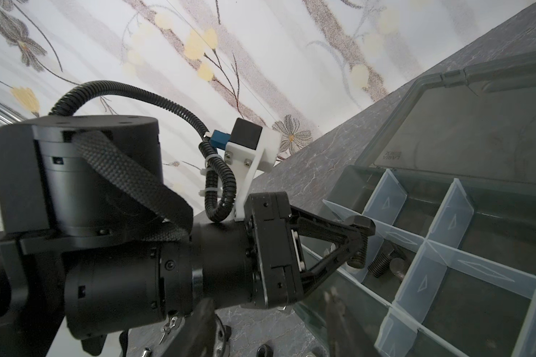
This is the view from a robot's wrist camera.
Sliding the dark grey plastic organizer box at pixel (495, 120) straight sideways out of the frame, which way is the longer trip, left or right? Answer: Left.
For someone looking through this camera's viewfinder, is the dark grey plastic organizer box at pixel (495, 120) on their right or left? Answer: Right.
